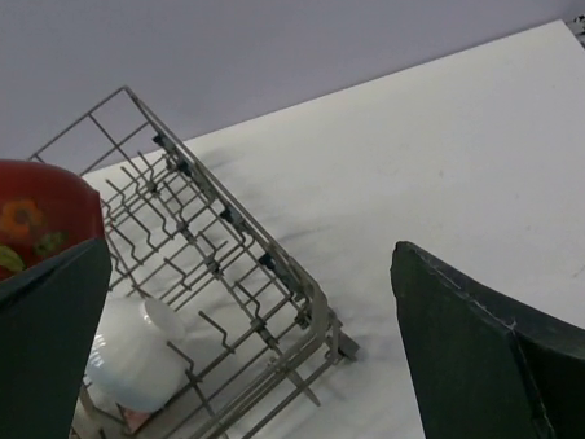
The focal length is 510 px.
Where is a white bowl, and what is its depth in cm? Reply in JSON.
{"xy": [132, 364], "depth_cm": 44.5}
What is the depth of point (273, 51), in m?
0.70
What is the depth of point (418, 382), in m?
0.12
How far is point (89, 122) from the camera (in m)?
0.78
